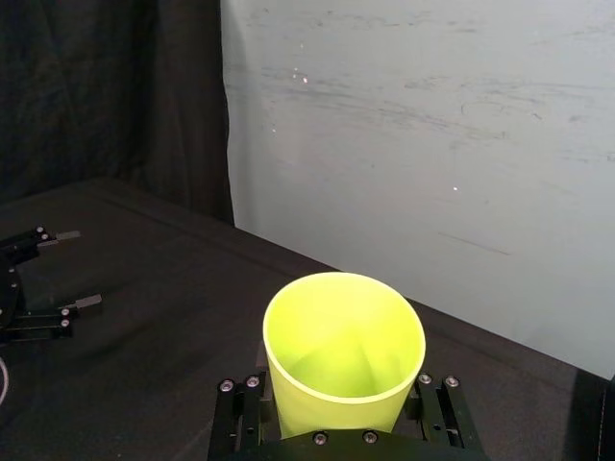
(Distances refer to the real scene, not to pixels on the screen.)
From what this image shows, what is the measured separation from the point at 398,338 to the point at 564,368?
0.307m

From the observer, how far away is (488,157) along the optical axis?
0.577m

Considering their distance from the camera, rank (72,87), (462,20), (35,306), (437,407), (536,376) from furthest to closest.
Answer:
(72,87) → (462,20) → (35,306) → (536,376) → (437,407)

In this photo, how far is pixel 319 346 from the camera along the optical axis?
173 mm

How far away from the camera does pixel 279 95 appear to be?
77.4cm

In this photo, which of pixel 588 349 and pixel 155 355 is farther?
pixel 588 349

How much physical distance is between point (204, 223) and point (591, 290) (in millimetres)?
602

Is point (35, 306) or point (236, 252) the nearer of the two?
point (35, 306)

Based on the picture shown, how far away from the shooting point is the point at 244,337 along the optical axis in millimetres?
395

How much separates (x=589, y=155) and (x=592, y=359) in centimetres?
33.6

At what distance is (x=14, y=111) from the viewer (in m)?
0.605

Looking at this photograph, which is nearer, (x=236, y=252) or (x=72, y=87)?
(x=236, y=252)

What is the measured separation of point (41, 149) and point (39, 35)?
0.183 meters

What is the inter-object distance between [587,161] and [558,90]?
0.337 ft

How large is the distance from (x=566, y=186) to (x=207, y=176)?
25.99 inches

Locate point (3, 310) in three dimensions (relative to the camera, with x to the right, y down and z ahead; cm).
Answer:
(-22.6, 5.5, 27.5)

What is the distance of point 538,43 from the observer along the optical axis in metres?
0.486

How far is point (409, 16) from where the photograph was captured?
0.568 m

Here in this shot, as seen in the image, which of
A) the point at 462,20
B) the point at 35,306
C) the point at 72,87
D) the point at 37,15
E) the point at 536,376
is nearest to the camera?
the point at 536,376

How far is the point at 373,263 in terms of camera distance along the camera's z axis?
804mm

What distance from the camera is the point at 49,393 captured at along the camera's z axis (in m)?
0.332

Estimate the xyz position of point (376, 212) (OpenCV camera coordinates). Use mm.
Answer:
(128, -47, 746)

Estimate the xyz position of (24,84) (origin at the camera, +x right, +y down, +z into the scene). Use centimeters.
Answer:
(-45.7, -24.2, 59.9)
